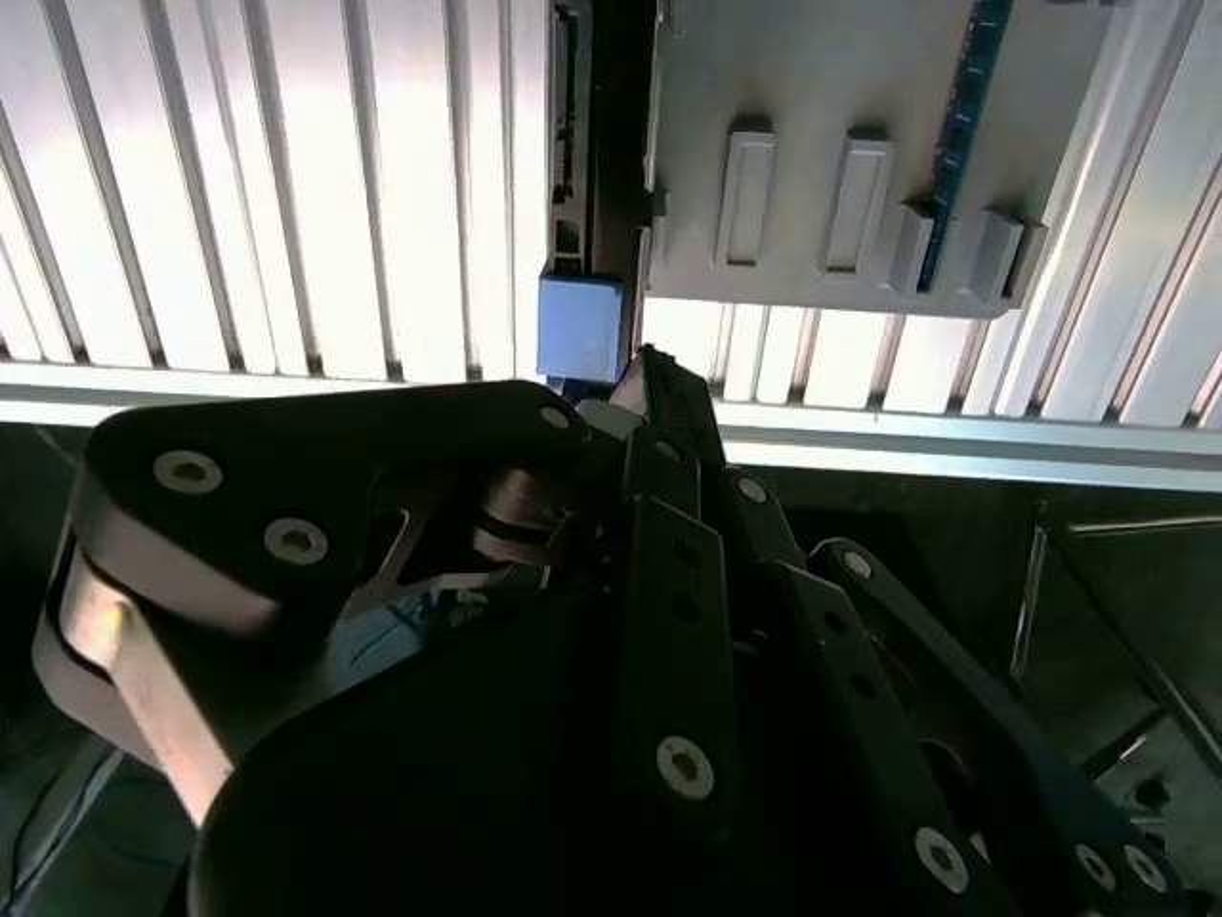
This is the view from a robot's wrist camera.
- width of the disk at [581, 327]: 0.8 in
- Distance (the holder at [820, 115], the disk at [581, 327]): 6.8 in
